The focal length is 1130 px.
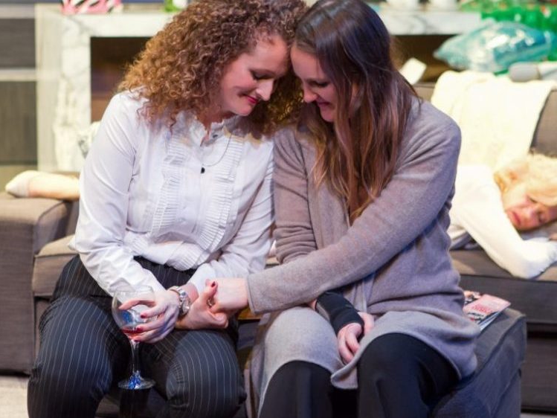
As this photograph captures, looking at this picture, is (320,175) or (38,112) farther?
(38,112)

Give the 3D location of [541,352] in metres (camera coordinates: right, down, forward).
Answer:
(0.71, 0.39, 3.06)

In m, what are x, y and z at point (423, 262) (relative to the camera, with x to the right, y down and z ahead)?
(0.30, 0.11, 2.33)

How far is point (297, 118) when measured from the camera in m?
2.43

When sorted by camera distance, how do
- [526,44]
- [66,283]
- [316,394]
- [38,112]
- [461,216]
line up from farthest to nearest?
[38,112] → [526,44] → [461,216] → [66,283] → [316,394]

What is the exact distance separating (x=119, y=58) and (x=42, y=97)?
0.40 meters

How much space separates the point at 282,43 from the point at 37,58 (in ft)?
9.39

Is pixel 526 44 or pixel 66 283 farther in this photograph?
pixel 526 44

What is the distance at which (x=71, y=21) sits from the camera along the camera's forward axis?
14.3 feet

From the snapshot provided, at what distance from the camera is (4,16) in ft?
18.5

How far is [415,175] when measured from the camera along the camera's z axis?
228 cm

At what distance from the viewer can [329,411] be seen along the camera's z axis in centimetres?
211

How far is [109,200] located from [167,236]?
161mm

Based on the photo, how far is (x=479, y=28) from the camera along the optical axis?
4257 mm

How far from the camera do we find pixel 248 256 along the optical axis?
8.18 feet

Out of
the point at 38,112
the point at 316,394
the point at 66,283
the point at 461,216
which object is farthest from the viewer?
the point at 38,112

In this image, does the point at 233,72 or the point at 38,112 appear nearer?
the point at 233,72

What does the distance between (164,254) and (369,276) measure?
45 cm

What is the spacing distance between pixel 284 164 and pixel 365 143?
0.69ft

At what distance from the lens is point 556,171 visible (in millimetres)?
3149

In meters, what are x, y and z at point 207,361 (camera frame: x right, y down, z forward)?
(-0.14, 0.30, 2.23)

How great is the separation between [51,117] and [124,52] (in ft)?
1.33

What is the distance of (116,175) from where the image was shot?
2.37 metres
